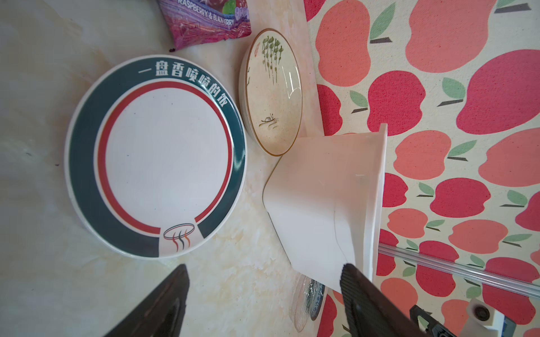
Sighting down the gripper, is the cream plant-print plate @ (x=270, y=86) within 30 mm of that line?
no
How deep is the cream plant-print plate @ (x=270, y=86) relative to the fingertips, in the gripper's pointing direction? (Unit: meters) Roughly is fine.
0.28 m
